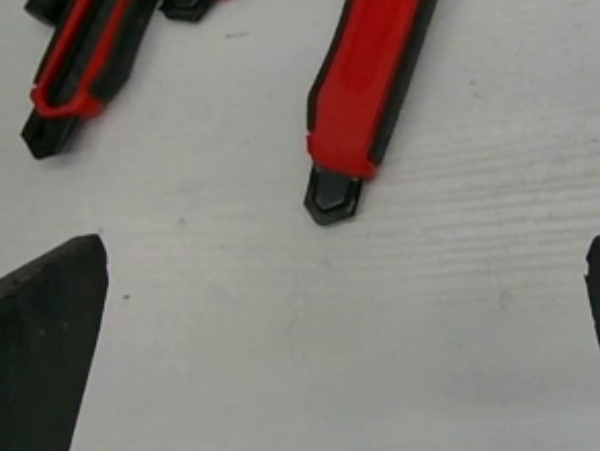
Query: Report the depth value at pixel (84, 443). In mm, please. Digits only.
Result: 309
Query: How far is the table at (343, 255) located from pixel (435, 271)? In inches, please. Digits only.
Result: 1.3
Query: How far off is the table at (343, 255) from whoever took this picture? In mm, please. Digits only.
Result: 293
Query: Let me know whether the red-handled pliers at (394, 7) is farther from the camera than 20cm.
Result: yes
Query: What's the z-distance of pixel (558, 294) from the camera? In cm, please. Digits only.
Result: 27.2
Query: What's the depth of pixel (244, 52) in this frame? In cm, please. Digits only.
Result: 31.5
